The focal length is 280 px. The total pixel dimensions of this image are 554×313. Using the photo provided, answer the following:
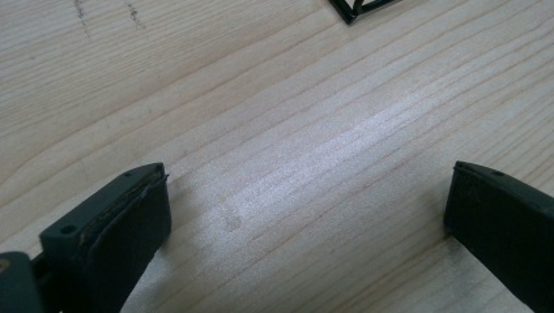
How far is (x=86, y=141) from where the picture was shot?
10.9 cm

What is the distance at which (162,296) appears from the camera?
0.092 m

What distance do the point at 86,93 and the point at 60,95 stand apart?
11mm

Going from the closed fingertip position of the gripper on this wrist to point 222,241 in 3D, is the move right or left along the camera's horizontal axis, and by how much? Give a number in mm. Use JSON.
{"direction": "left", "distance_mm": 28}

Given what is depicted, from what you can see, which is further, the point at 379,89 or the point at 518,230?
the point at 379,89

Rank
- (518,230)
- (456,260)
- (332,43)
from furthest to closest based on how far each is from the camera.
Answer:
(332,43) → (456,260) → (518,230)

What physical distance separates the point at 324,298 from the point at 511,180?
0.062 m

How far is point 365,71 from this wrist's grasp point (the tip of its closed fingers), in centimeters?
5.0

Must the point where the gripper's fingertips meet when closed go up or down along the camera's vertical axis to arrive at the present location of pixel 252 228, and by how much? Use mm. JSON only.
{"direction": "down", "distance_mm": 18}

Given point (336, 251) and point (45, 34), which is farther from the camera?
point (45, 34)

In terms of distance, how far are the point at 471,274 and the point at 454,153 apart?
0.137 ft

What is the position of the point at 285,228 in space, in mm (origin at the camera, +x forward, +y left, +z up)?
(98, -3, -25)

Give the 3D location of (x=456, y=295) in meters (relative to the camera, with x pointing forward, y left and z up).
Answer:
(0.090, -0.057, -0.044)

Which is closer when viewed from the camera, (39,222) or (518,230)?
(518,230)

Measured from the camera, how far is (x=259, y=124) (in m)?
0.110

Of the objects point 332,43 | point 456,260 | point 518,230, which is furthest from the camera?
point 332,43

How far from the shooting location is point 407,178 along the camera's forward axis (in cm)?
10.2

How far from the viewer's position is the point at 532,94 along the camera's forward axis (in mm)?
111

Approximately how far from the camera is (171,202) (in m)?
0.102

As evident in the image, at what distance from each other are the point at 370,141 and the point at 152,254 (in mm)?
82

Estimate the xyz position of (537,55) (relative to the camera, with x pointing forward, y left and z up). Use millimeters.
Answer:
(116, -107, 42)

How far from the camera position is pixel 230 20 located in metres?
0.125

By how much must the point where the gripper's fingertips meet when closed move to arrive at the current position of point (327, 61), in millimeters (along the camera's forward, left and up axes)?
(4, -11, 47)

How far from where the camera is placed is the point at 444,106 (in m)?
0.110

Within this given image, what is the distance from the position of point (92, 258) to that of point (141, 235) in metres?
0.016

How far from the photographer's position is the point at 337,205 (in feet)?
0.327

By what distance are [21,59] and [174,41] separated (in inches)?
2.55
